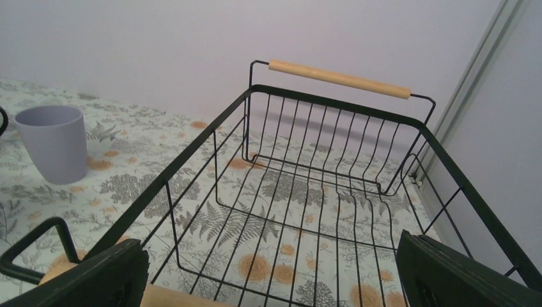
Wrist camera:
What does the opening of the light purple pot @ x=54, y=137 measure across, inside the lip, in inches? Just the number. 2.8
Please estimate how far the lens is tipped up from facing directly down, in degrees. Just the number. 59
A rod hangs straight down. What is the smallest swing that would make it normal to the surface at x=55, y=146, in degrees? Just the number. 82
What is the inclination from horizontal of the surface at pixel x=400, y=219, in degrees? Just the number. 0
